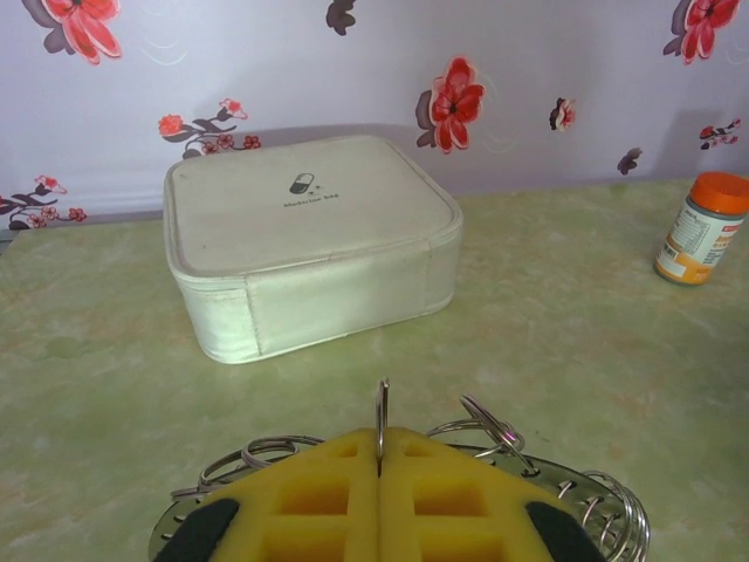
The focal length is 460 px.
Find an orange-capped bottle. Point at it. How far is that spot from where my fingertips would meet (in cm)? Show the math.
Where the fingertips would meet: at (379, 424), depth ≈ 9.5 cm
Orange-capped bottle: at (714, 211), depth ≈ 43.1 cm
Forward = object depth - fingertip depth = 43.1 - 9.5 = 33.6 cm
Right of the fingertips ≈ 32.1 cm
Down from the fingertips ≈ -9.5 cm
Straight-line distance = √(forward² + right² + down²) = √(33.6² + 32.1² + (-9.5)²) = 47.4 cm
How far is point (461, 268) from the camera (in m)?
0.504
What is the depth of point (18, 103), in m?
0.500
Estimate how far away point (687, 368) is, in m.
0.398
